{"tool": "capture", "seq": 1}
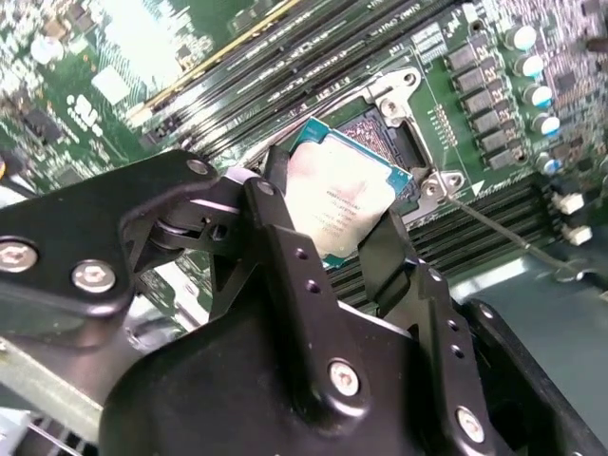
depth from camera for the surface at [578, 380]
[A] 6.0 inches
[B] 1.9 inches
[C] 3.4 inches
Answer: A
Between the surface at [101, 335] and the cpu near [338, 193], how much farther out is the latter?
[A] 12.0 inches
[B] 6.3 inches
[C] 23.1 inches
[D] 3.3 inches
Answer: D
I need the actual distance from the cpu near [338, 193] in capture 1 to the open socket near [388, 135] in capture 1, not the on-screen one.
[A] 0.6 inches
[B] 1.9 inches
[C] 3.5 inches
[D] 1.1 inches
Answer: B
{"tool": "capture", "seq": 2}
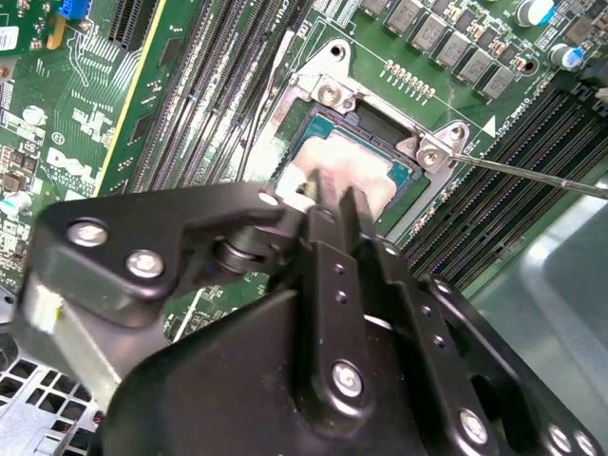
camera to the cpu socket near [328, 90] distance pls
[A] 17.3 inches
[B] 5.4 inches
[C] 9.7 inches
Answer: B
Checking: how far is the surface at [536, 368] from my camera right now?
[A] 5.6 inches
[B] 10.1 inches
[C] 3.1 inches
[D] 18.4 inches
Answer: A
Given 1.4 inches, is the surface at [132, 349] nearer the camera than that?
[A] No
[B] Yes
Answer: A
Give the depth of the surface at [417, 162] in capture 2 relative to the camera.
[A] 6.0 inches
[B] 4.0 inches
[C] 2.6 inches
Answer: A
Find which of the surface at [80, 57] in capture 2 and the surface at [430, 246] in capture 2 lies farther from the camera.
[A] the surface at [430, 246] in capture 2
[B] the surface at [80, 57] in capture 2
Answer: A
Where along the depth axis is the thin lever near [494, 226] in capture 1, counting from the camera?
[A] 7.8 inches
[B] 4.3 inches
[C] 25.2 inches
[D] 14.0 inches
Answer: A
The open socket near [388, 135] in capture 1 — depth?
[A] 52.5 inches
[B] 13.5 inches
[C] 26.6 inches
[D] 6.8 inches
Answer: D
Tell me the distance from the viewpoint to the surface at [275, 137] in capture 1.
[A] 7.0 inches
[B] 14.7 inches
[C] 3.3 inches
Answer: A
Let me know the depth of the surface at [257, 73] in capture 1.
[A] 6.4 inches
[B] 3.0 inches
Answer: A
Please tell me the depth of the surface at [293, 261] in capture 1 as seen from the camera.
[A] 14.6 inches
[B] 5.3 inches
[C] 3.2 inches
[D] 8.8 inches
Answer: C
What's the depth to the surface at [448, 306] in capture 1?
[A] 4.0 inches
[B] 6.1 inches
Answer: A
